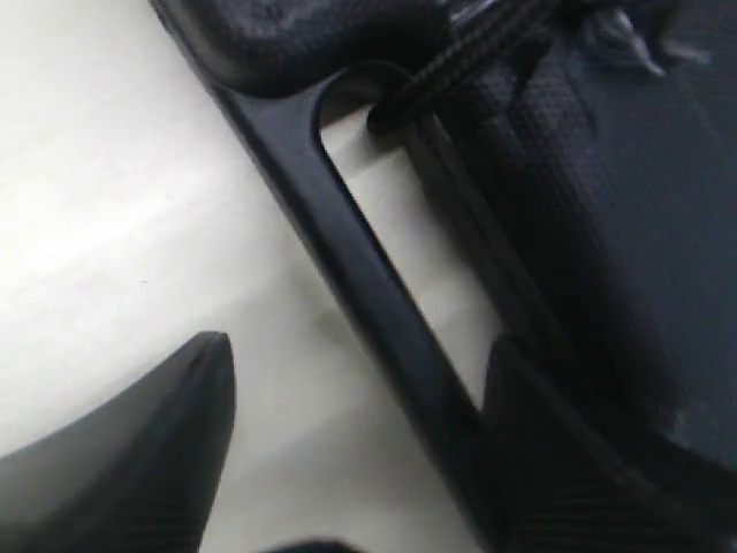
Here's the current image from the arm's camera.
(1) At what distance from the camera does the surface at (303,222) appear?
A) 10.7 centimeters
B) 18.3 centimeters
C) 31.4 centimeters
D) 6.2 centimeters
Solution: A
(2) At what distance from the camera does the surface at (127,432) appear?
A) 11.3 centimeters
B) 24.9 centimeters
C) 7.6 centimeters
D) 16.7 centimeters
Solution: C
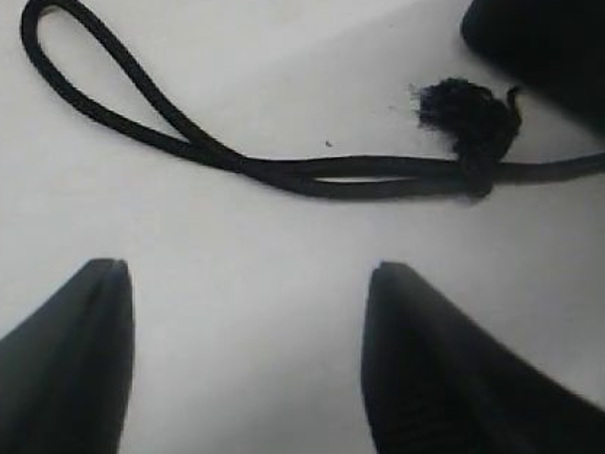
(3) At what distance from the camera does the surface at (266,159) appear?
A) 29.0 centimeters
B) 42.4 centimeters
Solution: A
(4) At what distance from the camera does the surface at (588,163) appear?
A) 19.8 centimeters
B) 13.7 centimeters
C) 28.6 centimeters
Solution: C
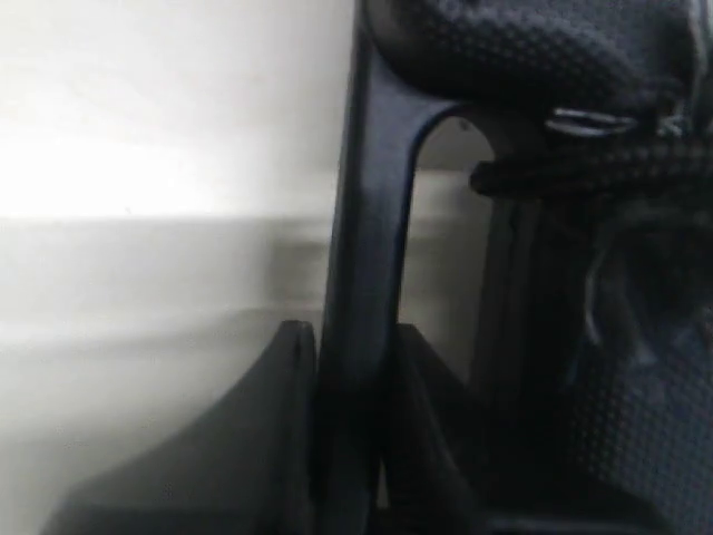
(5) At what distance from the camera does the surface at (291,159) appear?
A) 16.6 centimeters
B) 79.5 centimeters
C) 36.3 centimeters
Solution: A
(6) At what distance from the camera does the surface at (186,148) appear?
A) 29.9 centimeters
B) 15.8 centimeters
Solution: B
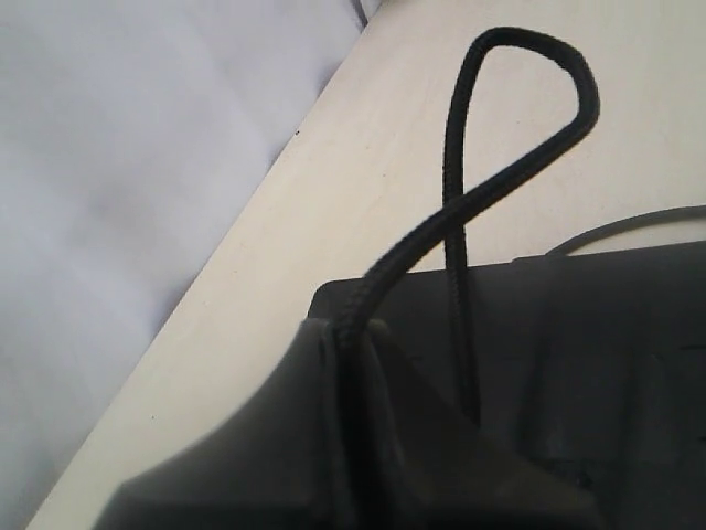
(7) At what distance from the camera does the surface at (255,410) appear?
A) 7.8 centimeters
B) 4.8 centimeters
C) 12.9 centimeters
Solution: A
(8) At what distance from the camera does the surface at (599,214) appear?
A) 76.9 centimeters
B) 37.7 centimeters
C) 320.1 centimeters
D) 156.9 centimeters
Solution: B
